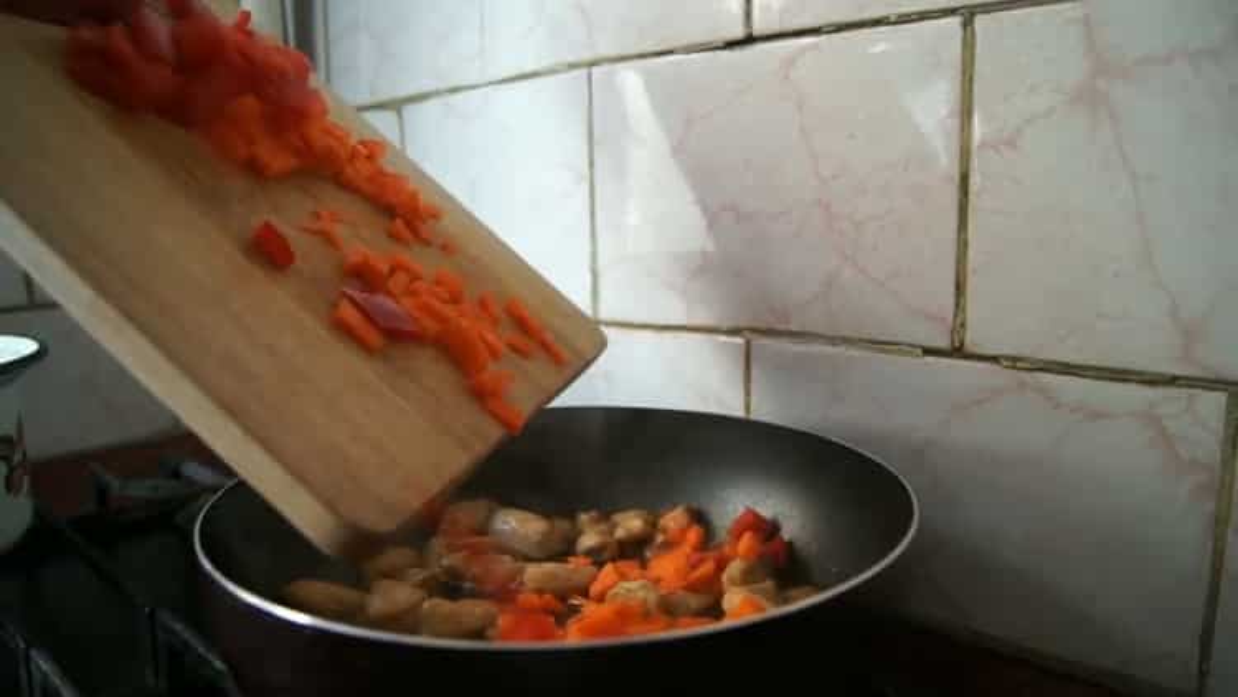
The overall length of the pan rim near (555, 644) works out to 0.22 m.
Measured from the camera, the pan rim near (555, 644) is 0.33 m away.
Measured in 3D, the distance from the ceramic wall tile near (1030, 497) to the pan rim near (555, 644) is 0.23 m.
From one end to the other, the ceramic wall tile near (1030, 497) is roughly 0.22 m.
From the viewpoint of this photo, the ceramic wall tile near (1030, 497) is 0.46 m away.
